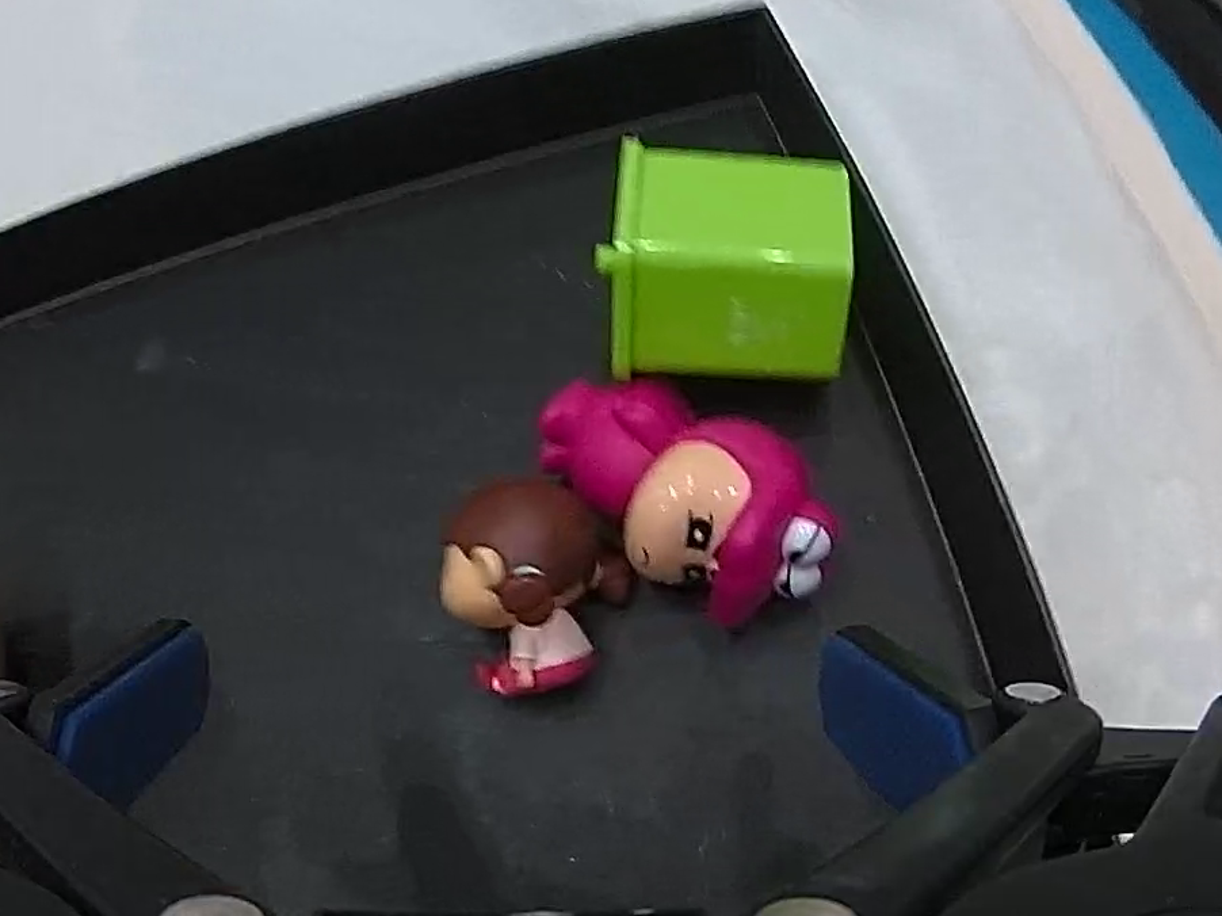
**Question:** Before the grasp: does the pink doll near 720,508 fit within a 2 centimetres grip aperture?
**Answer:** No

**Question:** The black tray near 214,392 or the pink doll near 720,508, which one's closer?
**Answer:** The pink doll

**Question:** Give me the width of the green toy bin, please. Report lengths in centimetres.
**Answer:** Roughly 5.1 centimetres

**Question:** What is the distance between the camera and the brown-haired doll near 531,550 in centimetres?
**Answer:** Roughly 18.9 centimetres

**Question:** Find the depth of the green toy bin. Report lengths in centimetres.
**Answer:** Roughly 19.3 centimetres

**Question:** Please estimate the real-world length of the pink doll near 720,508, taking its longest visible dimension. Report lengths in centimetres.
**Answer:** Roughly 6.5 centimetres

